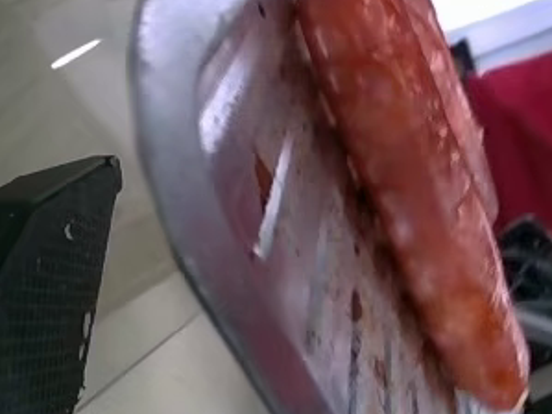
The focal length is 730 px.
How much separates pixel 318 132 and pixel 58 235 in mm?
52

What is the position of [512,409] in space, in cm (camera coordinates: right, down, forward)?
(4.9, 4.2, 15.4)

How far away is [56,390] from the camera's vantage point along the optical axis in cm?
8.2

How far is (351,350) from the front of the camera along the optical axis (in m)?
0.10

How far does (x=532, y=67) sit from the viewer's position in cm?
88.6

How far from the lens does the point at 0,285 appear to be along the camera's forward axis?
69 mm

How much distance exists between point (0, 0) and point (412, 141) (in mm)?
140

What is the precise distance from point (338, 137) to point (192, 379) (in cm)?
14.6

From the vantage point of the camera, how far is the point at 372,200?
0.442ft

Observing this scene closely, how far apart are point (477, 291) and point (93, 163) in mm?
76

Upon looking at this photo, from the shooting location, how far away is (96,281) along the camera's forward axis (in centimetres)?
9.8

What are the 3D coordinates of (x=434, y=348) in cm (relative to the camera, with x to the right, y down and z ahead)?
(3.2, 2.8, 14.9)

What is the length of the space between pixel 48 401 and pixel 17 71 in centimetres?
14.9

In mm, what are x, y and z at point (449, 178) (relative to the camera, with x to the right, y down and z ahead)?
(31, -5, 132)

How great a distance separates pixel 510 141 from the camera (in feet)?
2.80

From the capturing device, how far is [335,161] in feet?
0.42

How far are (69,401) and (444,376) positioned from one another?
9.1cm

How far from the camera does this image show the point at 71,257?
88 millimetres
